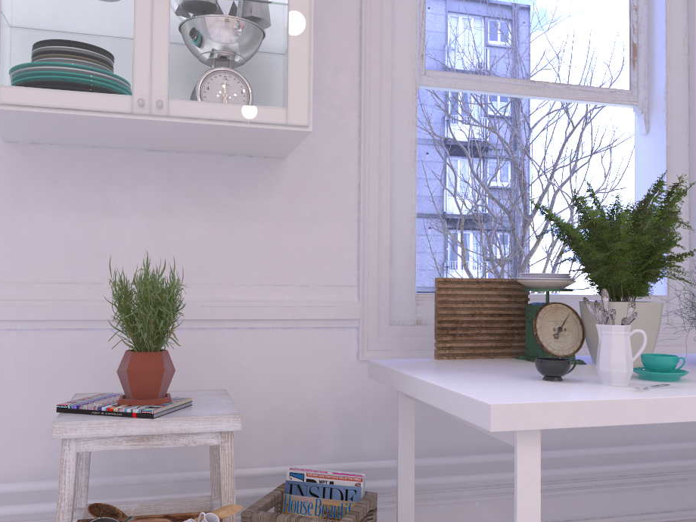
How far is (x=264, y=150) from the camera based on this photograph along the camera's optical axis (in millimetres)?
2023

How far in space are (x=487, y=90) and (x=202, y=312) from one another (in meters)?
1.33

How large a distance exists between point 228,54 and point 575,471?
1.76m

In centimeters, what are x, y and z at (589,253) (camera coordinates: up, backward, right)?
(2, -177, 64)

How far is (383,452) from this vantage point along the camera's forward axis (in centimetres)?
220

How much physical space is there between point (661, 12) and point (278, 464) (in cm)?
222

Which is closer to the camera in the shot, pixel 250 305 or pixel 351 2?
pixel 250 305

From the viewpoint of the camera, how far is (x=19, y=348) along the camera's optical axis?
192 cm

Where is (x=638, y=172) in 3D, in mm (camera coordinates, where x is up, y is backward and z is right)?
(358, -2734, 1177)

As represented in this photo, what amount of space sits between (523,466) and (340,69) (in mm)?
1434

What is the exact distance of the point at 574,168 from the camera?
4.06m

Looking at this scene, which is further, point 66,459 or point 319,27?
point 319,27

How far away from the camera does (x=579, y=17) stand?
2630 mm

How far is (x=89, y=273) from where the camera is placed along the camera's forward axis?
198cm

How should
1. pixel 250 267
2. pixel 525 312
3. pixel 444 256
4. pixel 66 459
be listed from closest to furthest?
pixel 66 459 → pixel 525 312 → pixel 250 267 → pixel 444 256

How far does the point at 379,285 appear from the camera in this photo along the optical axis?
2.21 meters

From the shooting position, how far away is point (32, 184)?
194 cm

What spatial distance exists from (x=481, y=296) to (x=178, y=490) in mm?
1081

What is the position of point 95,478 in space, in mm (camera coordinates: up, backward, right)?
(-621, -1907, -721)

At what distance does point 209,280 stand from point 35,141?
0.64 metres

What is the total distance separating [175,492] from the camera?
202 cm

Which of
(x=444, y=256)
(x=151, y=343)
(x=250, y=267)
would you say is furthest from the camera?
(x=444, y=256)

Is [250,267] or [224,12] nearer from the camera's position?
[224,12]
